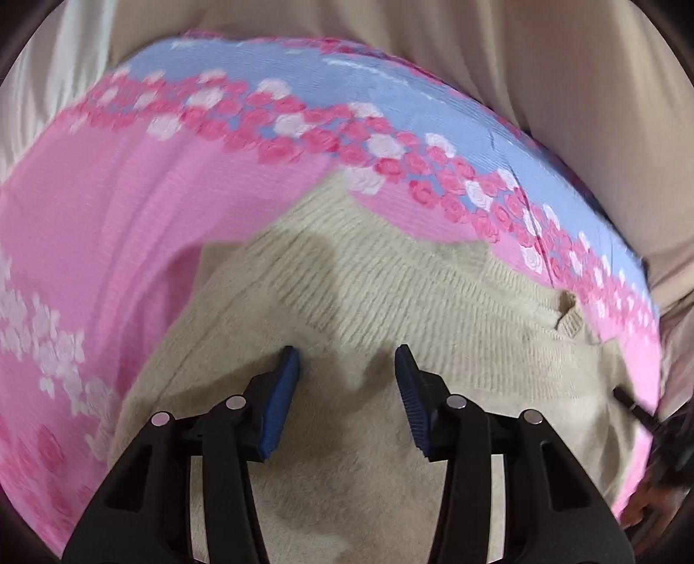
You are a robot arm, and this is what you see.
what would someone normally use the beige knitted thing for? wearing to keep warm
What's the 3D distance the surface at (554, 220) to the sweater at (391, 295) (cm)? 30.4
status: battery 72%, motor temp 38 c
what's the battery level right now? 72%
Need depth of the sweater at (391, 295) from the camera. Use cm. 14.7
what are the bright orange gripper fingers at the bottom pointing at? the fingers are black and dark blue, not orange
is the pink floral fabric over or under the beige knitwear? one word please under
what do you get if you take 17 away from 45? 45 minus 17 is 28.
